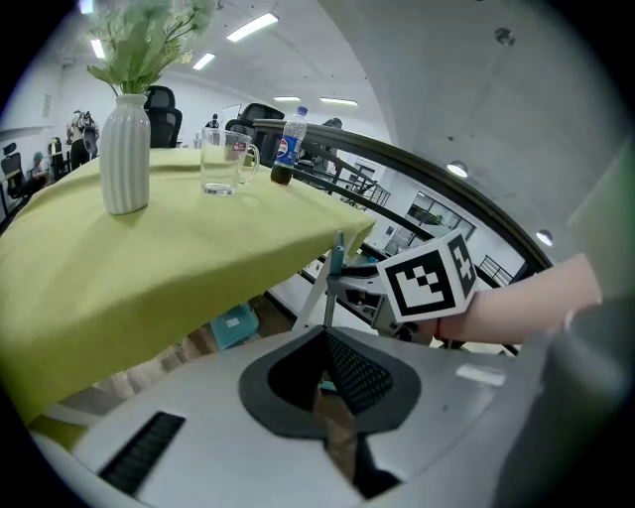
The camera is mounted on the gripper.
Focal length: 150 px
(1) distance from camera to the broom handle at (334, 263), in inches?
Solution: 9.6 in.
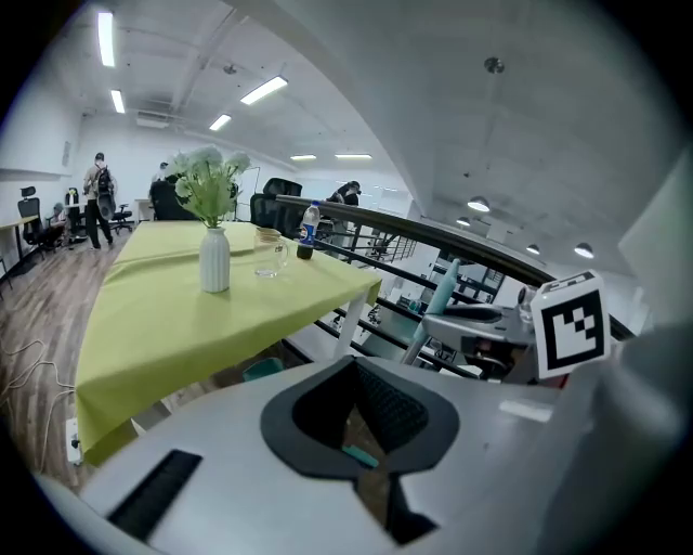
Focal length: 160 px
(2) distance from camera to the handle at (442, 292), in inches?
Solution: 7.2 in.
